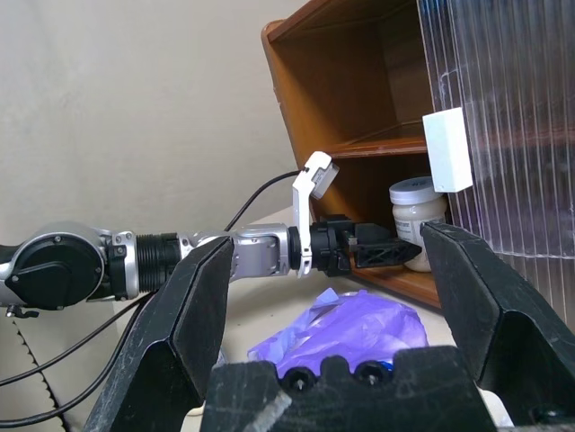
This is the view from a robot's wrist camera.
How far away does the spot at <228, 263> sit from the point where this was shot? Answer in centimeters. 10.5
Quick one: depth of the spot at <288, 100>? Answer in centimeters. 43.6
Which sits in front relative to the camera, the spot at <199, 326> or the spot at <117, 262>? spot at <199, 326>
